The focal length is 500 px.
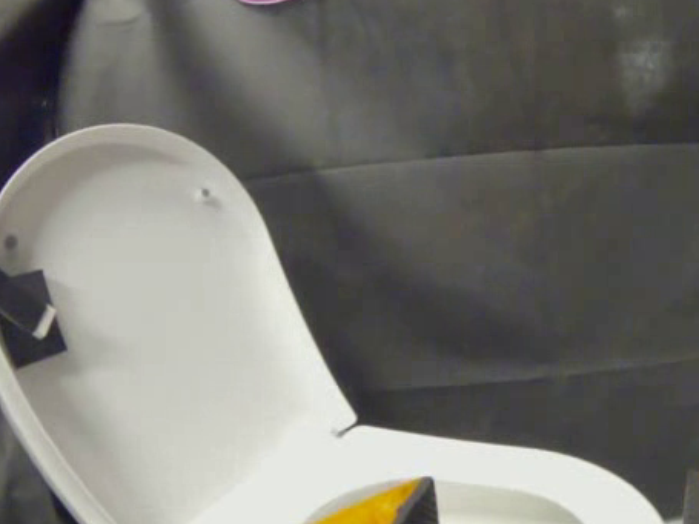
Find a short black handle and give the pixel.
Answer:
(0, 294)

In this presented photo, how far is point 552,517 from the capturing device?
359 millimetres

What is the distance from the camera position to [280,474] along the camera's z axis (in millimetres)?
491

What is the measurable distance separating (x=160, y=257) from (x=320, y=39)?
1.444 ft

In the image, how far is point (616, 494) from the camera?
0.320 metres

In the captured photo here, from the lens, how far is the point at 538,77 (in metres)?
0.632

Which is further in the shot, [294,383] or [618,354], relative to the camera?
[618,354]

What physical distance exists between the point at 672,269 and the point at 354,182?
19.75 inches

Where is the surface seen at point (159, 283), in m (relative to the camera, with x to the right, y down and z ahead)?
(-0.202, 0.020, 0.496)

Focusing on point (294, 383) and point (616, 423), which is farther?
point (616, 423)

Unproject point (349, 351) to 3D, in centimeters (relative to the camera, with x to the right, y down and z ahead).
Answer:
(-0.5, 16.0, 80.3)

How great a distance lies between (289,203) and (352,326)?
236 millimetres

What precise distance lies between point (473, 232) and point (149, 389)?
493 millimetres

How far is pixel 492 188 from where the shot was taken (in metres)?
0.687

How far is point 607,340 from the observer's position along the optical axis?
0.679 metres

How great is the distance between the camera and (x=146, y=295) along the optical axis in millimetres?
480

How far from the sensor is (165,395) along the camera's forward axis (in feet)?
1.523
